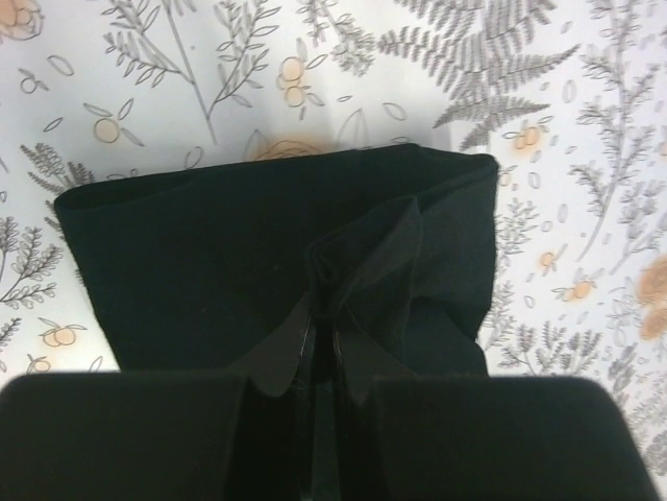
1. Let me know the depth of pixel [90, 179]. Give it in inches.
6.5 inches
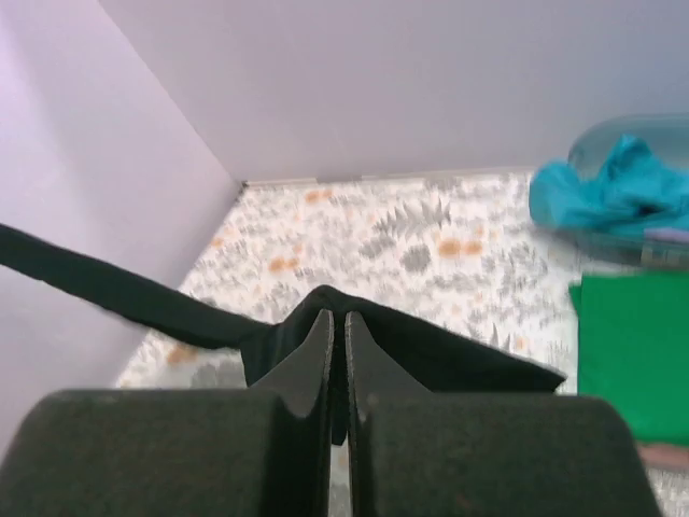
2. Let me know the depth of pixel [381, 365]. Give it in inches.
3.7 inches
